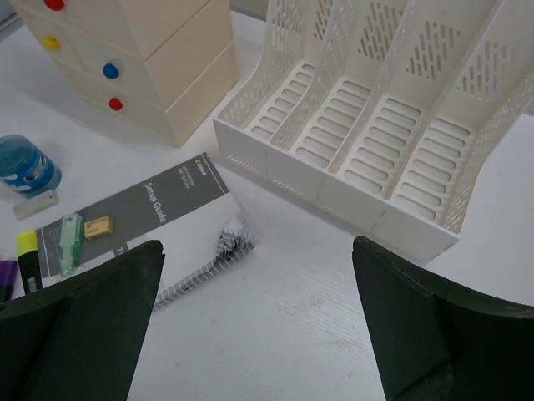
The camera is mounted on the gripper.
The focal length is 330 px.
Q: If a tag for the gripper must sit beside it facing the bottle at pixel <28, 171>, should it go on the gripper's right or left side?
[a] right
[b] left
A: [b] left
Q: A puck slides from the cream drawer box at pixel <177, 121> horizontally toward the right border of the image. Will it go over the image's central vertical line?
[a] no
[b] yes
A: [b] yes
Q: If the camera panned left, would the bottle at pixel <28, 171>'s distance from the centre of the view grow?
[a] no
[b] yes
A: [a] no
